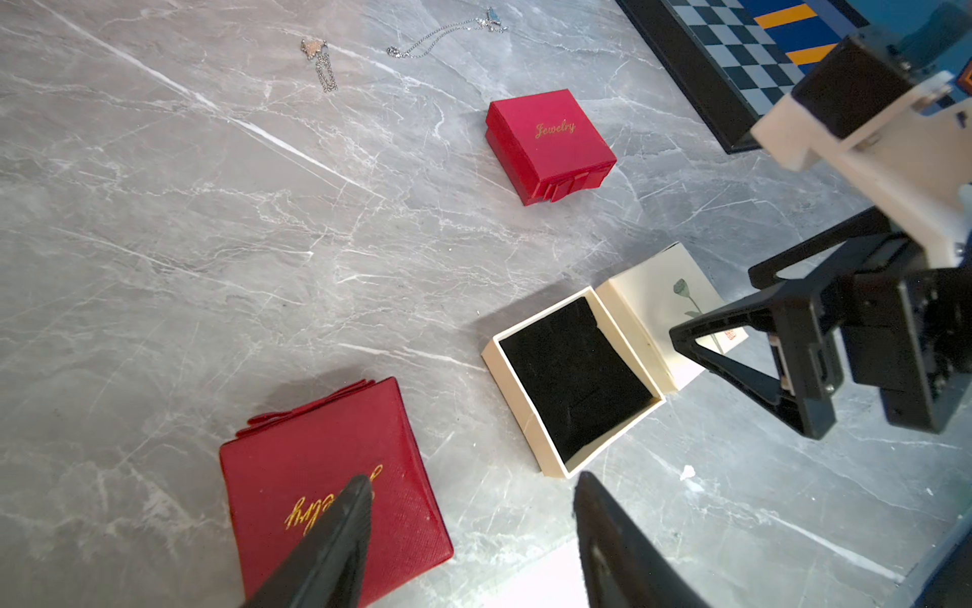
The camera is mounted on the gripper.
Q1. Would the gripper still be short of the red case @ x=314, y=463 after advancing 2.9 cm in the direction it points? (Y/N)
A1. Y

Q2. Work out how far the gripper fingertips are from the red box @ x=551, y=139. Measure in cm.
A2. roughly 26.6 cm

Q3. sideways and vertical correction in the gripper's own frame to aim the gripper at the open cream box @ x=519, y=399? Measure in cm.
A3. 2.7 cm right, then 6.0 cm down

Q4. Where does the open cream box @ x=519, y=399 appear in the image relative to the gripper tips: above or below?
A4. above

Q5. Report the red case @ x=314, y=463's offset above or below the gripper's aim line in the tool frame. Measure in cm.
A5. 5.3 cm down

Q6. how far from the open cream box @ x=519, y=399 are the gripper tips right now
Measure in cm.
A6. roughly 11.9 cm

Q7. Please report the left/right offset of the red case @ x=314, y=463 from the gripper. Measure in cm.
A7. 7.8 cm left

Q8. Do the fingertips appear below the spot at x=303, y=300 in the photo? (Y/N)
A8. Y

